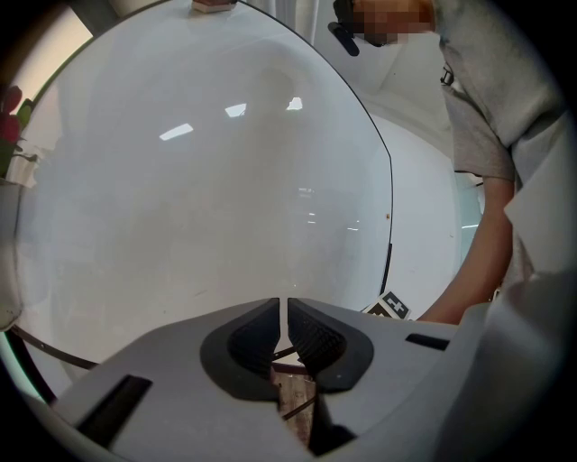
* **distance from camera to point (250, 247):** 0.174 m.
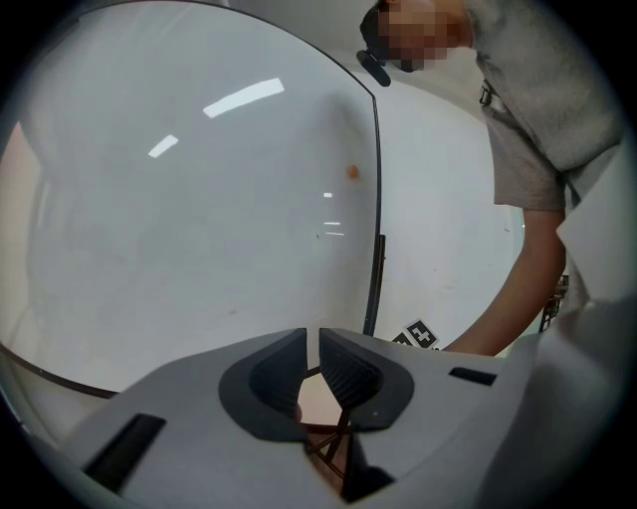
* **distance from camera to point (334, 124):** 0.289 m.
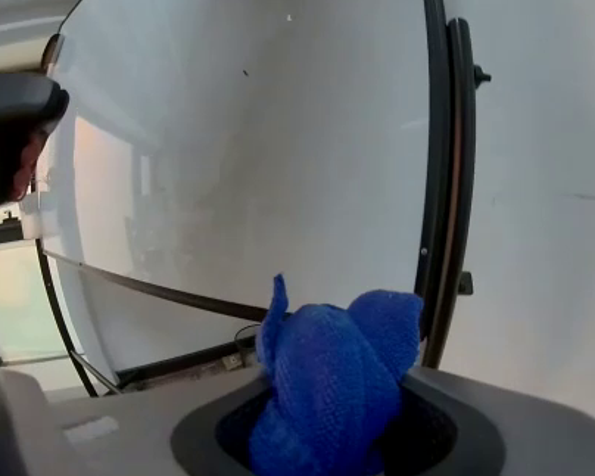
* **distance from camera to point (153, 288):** 0.352 m.
